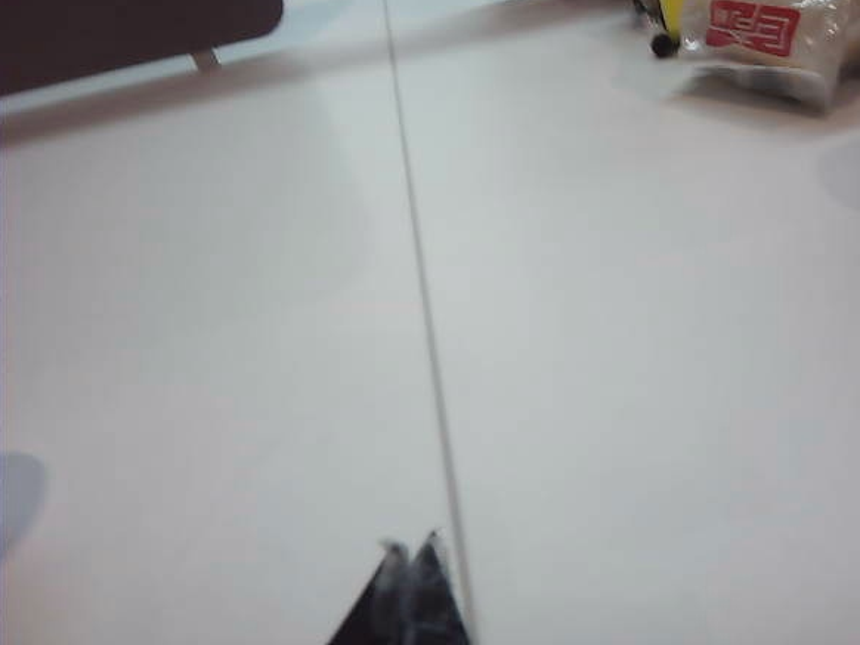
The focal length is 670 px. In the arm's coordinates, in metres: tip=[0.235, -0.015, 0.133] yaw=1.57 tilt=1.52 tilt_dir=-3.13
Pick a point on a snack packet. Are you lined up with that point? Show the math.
Snack packet: at (757, 25)
Spot straight below the gripper: below the picture
Error right in the picture ≈ 0.167 m
Error up in the picture ≈ 0.380 m
Picture right, in the arm's axes = (cos(yaw), sin(yaw)) = (cos(1.57), sin(1.57)) = (0.001, 1.000)
Picture up, in the arm's axes = (-sin(yaw), cos(yaw)) = (-1.000, 0.001)
Move = error right * picture right + error up * picture up = 0.167 * (0.001, 1.000) + 0.380 * (-1.000, 0.001) = (-0.380, 0.167) m
New position = tip + move = (0.235, -0.015) + (-0.380, 0.167) = (-0.145, 0.152) m
Length of the move = sqrt((-0.380)^2 + 0.167^2) = 0.415 m
Lined up (within 0.02 m)? 0.415 >= 0.02, so no
